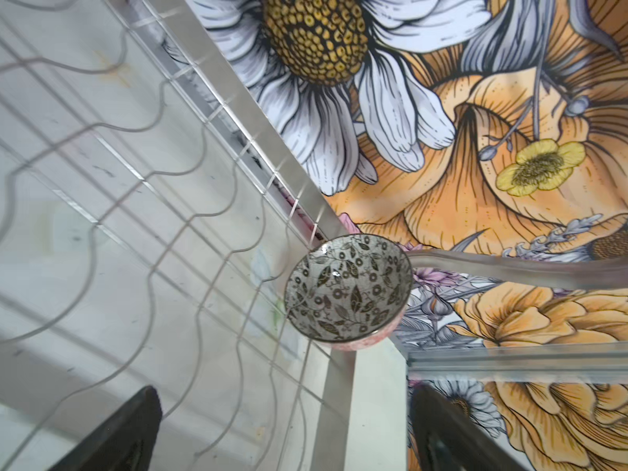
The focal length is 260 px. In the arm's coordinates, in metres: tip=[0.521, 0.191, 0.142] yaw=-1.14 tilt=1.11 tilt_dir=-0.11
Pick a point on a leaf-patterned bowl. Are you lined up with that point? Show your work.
Leaf-patterned bowl: at (349, 285)
Spot straight below the gripper: (143, 388)
Gap right in the picture: about 0.174 m
Gap up in the picture: about 0.088 m
Picture right, in the arm's axes = (cos(yaw), sin(yaw)) = (cos(-1.14), sin(-1.14)) = (0.418, -0.909)
Picture up, in the arm's axes = (-sin(yaw), cos(yaw)) = (0.909, 0.418)
Move = gap right * picture right + gap up * picture up = 0.174 * (0.418, -0.909) + 0.088 * (0.909, 0.418) = (0.153, -0.121) m
Goal = tip + move = (0.521, 0.191) + (0.153, -0.121) = (0.674, 0.070) m
Length of the move = sqrt(0.153^2 + (-0.121)^2) = 0.195 m
Lined up (within 0.02 m)? 0.195 >= 0.02, so no
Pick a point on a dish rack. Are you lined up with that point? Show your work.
Dish rack: at (53, 278)
Spot straight below the gripper: (143, 388)
Gap right in the picture: about -0.063 m
Gap up in the picture: about 0.057 m
Picture right, in the arm's axes = (cos(yaw), sin(yaw)) = (cos(-1.14), sin(-1.14)) = (0.418, -0.909)
Picture up, in the arm's axes = (-sin(yaw), cos(yaw)) = (0.909, 0.418)
Move = gap right * picture right + gap up * picture up = -0.063 * (0.418, -0.909) + 0.057 * (0.909, 0.418) = (0.025, 0.081) m
Goal = tip + move = (0.521, 0.191) + (0.025, 0.081) = (0.546, 0.272) m
Length of the move = sqrt(0.025^2 + 0.081^2) = 0.085 m
Lined up (within 0.02 m)? 0.085 >= 0.02, so no
